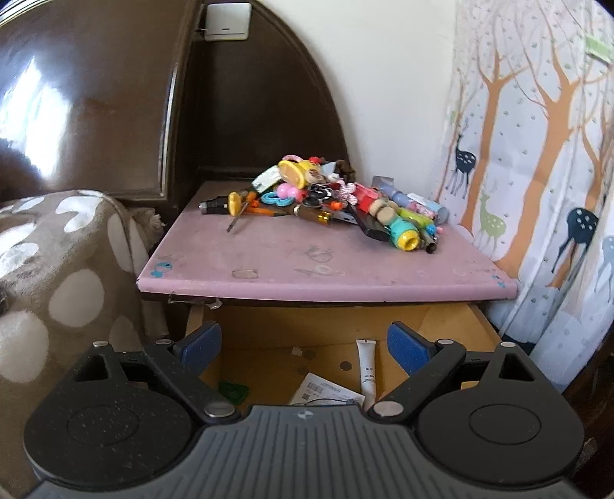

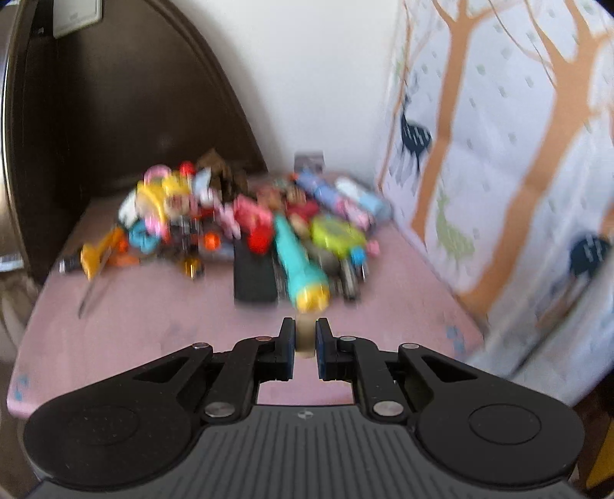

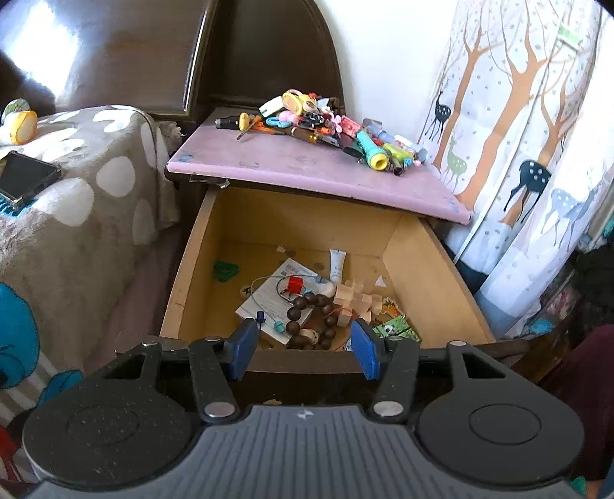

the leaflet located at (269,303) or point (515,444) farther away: The leaflet located at (269,303).
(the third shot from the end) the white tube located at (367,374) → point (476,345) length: 166 mm.
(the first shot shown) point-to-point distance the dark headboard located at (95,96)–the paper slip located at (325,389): 578 mm.
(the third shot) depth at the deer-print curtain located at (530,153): 335 mm.
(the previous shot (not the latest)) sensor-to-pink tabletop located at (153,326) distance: 223 mm.
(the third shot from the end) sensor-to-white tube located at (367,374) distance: 398 mm.
